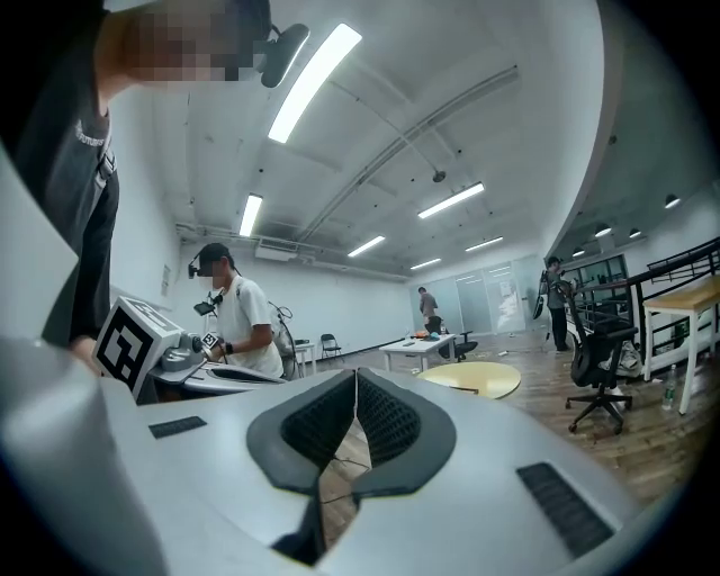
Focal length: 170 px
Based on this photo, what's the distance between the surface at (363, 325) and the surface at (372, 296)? 1.21 m.
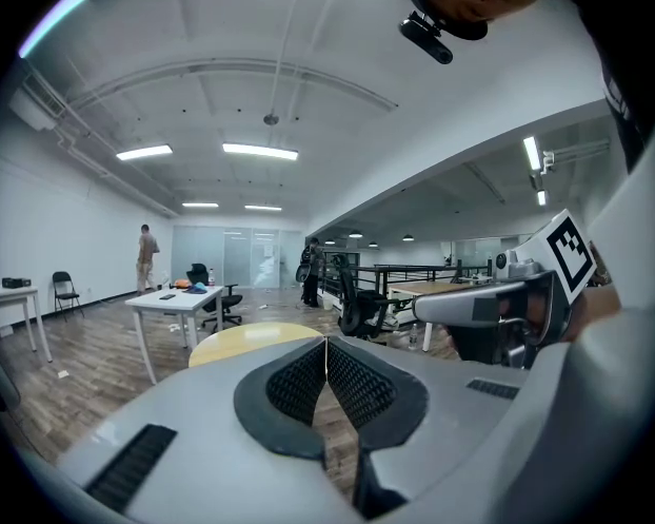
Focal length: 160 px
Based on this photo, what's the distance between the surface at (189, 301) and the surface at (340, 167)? 3.97 m.
